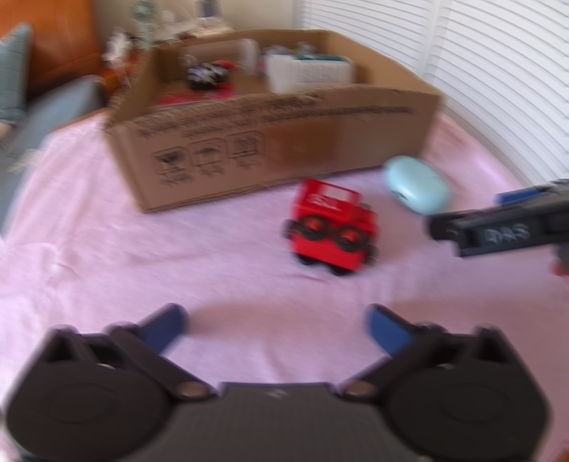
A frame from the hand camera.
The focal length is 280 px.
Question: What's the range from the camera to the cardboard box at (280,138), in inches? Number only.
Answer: 7.0

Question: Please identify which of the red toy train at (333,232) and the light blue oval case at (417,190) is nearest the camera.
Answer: red toy train

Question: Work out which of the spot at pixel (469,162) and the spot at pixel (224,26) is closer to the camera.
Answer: spot at pixel (469,162)

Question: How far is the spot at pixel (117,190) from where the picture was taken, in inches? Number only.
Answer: 8.3

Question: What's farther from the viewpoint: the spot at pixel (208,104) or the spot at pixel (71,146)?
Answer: spot at pixel (71,146)

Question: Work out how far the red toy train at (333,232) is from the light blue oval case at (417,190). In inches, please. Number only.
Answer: 3.4

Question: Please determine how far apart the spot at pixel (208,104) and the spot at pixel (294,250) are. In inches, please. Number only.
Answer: 3.9

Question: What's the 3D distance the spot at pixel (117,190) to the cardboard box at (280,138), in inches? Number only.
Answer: 5.8

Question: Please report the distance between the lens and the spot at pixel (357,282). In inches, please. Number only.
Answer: 6.5

